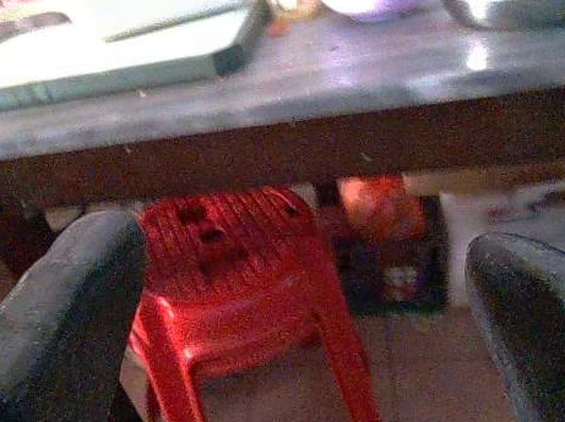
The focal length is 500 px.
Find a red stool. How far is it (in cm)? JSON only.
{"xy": [248, 273], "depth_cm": 63.0}
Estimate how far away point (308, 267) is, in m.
0.639
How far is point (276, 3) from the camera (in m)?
0.544
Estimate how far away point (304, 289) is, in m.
0.632
